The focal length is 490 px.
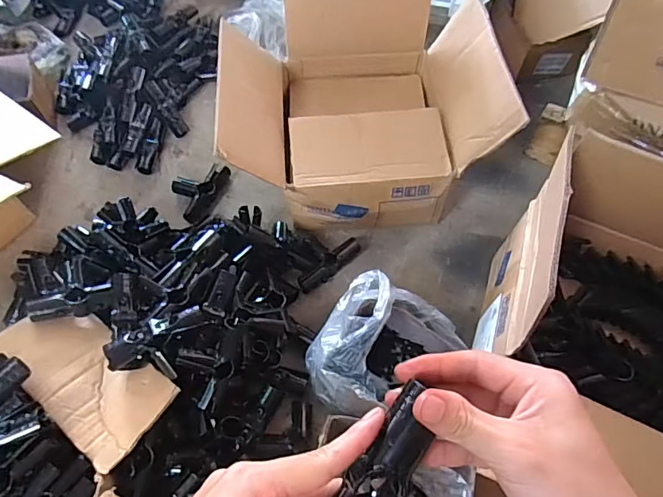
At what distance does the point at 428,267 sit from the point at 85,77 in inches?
33.16

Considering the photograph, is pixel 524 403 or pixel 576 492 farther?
pixel 524 403

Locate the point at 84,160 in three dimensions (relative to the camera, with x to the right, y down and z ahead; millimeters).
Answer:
(-509, -179, 1010)

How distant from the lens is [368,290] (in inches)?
29.01

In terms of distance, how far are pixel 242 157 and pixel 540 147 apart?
1.749 ft

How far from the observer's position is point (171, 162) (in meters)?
1.02

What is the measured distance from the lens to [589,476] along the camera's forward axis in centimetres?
23.8

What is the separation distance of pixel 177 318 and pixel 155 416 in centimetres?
13.0

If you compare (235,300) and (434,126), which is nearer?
(235,300)

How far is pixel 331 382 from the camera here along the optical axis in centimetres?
68.0

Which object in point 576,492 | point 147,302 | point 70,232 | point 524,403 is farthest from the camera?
point 70,232

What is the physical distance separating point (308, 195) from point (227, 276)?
0.757 ft

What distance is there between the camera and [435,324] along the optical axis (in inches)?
30.77

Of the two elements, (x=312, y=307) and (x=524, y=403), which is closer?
(x=524, y=403)

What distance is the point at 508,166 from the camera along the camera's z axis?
1.05 meters

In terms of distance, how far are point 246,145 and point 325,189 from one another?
5.83 inches

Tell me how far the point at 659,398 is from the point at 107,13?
138.5 centimetres

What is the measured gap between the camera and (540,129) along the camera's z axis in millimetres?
911

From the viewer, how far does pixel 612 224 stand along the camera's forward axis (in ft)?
2.76

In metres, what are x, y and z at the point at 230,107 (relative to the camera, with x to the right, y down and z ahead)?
(-0.167, -0.227, 0.821)

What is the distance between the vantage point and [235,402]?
67.7 centimetres

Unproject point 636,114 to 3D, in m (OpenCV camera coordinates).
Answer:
(0.452, -0.195, 0.768)

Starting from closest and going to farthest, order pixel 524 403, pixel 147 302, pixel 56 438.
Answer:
1. pixel 524 403
2. pixel 56 438
3. pixel 147 302
